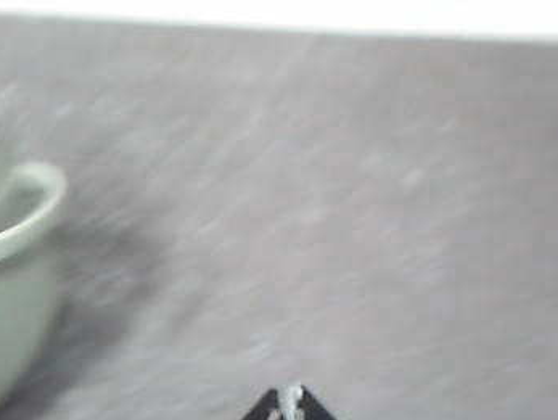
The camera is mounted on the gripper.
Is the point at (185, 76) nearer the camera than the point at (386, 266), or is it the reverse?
The point at (386, 266)
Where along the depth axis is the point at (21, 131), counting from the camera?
65.4 centimeters
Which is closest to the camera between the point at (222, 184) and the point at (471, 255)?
The point at (471, 255)
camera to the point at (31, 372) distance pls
41.2 centimeters
